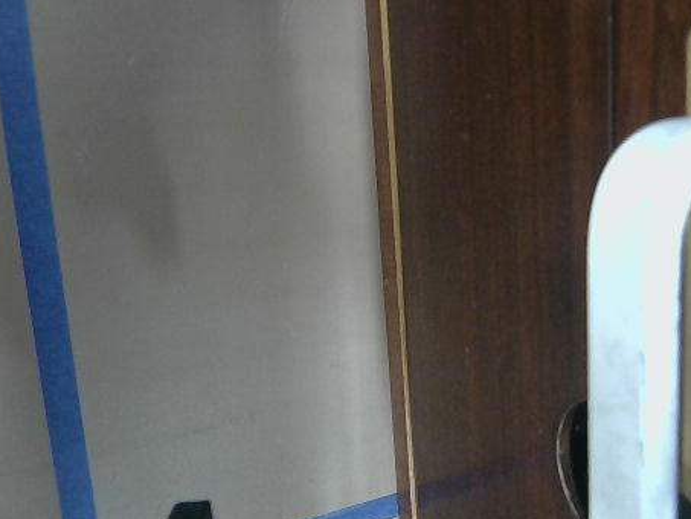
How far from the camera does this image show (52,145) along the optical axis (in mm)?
213

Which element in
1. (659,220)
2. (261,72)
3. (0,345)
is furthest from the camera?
(261,72)

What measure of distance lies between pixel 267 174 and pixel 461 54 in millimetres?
78

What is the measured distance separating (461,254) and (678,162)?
0.112 metres

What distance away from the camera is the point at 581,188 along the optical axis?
0.161 metres

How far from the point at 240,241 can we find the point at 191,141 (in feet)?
0.120

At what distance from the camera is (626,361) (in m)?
0.108

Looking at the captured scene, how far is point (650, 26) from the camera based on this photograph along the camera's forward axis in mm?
137

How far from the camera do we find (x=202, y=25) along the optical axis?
0.742ft

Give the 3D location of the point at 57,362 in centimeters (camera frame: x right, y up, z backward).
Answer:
(-8.9, -3.2, -22.1)

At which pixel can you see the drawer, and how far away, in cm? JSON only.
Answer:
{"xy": [504, 274], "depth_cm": 19.4}

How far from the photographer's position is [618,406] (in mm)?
111

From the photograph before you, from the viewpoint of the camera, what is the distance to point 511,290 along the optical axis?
0.192 m

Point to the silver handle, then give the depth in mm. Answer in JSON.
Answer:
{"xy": [639, 350], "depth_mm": 106}

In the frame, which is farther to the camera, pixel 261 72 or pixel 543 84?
pixel 261 72

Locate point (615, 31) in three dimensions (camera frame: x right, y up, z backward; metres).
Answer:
(0.056, 0.048, -0.146)

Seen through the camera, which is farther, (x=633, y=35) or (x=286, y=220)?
(x=286, y=220)

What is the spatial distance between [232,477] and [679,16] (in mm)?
199

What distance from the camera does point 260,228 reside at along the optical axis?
0.242 m
